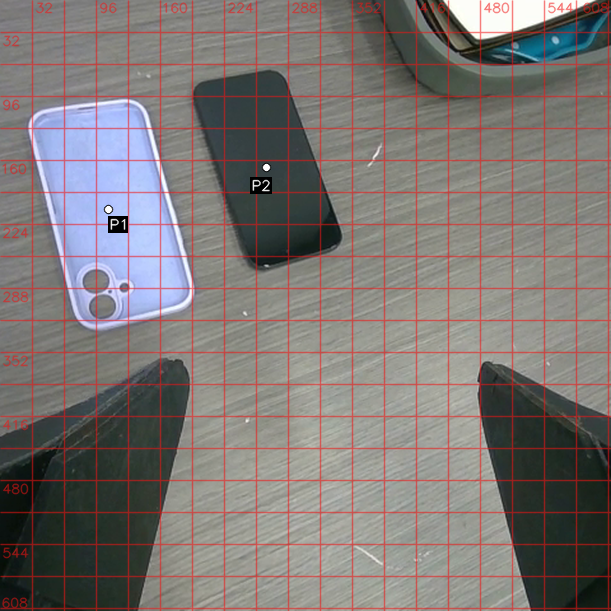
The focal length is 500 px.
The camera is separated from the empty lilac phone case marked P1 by 334 millimetres.
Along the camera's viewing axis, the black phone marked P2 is 361 millimetres out.
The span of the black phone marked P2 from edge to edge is 71 millimetres.
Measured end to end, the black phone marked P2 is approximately 146 millimetres.
